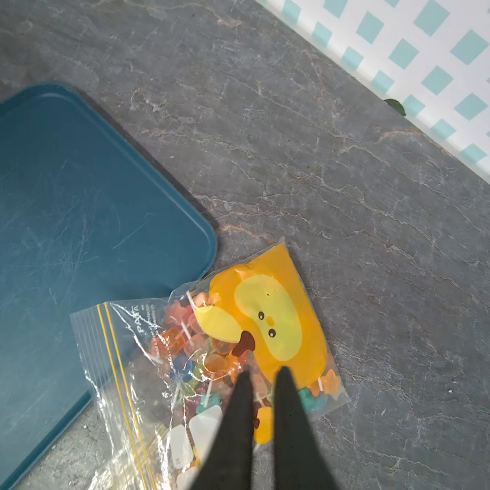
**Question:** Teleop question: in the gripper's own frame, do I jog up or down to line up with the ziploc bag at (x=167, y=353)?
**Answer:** Down

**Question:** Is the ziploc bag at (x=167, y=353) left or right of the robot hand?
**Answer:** Left

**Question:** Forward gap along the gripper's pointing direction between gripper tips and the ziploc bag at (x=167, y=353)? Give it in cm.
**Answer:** 12.5cm

